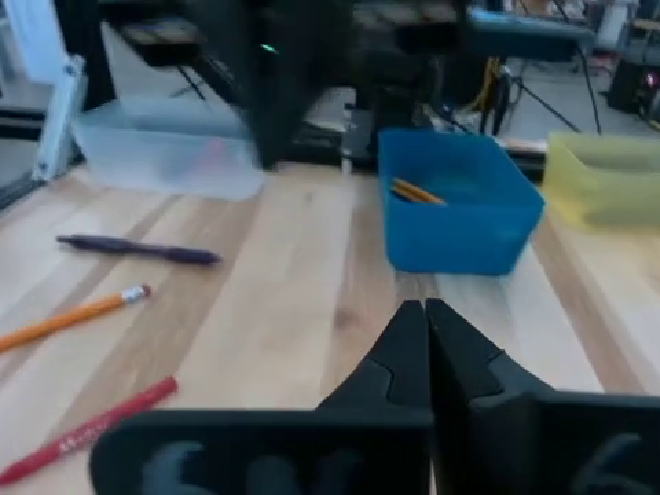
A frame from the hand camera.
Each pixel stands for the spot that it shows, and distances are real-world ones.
how far between the point at x=17, y=118 and the point at x=129, y=21
approximately 0.50 m
From the camera, how far is the point at x=354, y=432?
approximately 0.04 m
Could you estimate how far the point at x=17, y=118 is from the camera?
approximately 0.62 m
Tell me if the point at x=88, y=124 is nearer to the camera than 0.3 m. True or false?
false
Give the depth of the point at x=351, y=450 relative to the camera.
approximately 0.04 m
How far away does the point at x=129, y=21 sit from the point where this was shot?
approximately 0.23 m
